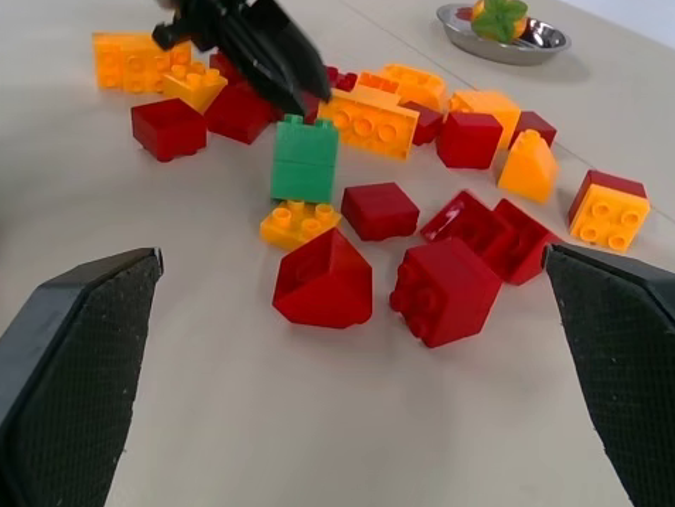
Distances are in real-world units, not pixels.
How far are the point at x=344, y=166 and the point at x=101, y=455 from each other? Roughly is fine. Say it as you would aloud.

twenty-eight centimetres

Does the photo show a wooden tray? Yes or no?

no

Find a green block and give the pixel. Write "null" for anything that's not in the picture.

x=306, y=160

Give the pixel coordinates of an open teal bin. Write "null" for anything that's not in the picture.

null

